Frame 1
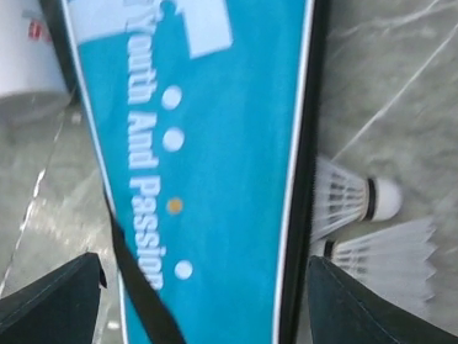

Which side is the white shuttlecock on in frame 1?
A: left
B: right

B: right

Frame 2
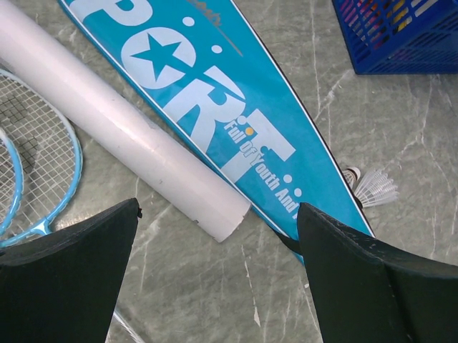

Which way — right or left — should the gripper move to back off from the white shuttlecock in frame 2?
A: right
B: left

B: left

